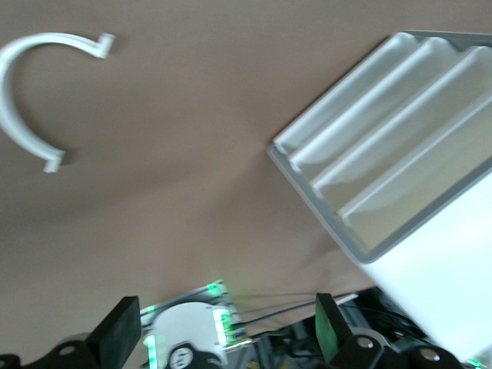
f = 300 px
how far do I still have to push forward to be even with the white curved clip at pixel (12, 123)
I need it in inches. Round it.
8 in.
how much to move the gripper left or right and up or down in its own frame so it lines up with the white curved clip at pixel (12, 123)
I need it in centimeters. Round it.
Left: 28 cm and up: 12 cm.
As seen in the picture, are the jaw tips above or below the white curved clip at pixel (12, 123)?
Below.
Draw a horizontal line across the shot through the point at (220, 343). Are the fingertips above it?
Yes.
